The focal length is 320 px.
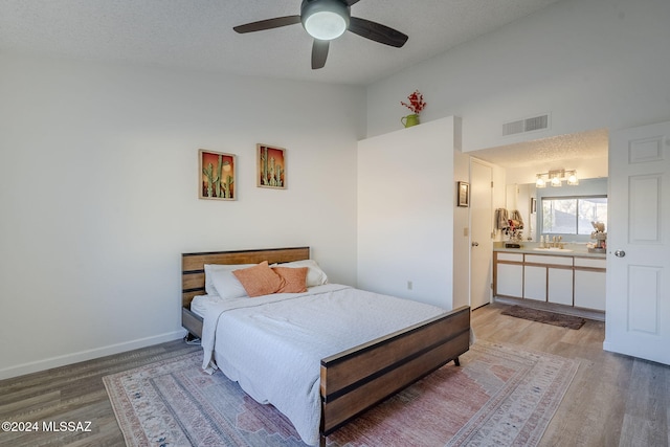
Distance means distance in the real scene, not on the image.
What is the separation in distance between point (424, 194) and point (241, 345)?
2.95 m

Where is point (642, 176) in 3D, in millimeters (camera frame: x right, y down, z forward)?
(2789, -428, 2916)

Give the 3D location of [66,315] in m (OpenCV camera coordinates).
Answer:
(-2.37, 0.81, 2.83)

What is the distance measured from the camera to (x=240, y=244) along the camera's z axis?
382cm

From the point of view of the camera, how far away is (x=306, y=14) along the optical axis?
199cm

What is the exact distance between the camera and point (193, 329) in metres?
3.12

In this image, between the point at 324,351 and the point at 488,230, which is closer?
the point at 324,351

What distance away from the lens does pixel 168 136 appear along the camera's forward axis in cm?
332

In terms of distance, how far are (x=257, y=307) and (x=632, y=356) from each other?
137 inches

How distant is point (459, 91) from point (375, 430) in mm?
3909

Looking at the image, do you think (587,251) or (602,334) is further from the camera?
(587,251)

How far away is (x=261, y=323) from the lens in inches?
94.7

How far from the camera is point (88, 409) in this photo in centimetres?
218

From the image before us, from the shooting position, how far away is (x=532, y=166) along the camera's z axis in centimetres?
495

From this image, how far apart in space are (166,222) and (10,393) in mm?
1716

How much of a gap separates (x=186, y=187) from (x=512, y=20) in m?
4.07

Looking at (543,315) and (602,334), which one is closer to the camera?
(602,334)

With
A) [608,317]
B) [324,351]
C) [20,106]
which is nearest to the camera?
[324,351]

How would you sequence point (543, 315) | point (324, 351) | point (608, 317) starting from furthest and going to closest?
point (543, 315) → point (608, 317) → point (324, 351)

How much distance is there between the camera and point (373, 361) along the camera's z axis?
6.36 ft

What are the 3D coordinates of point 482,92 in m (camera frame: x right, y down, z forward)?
(1.80, -1.61, 3.94)

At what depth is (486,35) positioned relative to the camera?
12.7ft

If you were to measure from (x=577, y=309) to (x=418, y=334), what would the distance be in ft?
11.0
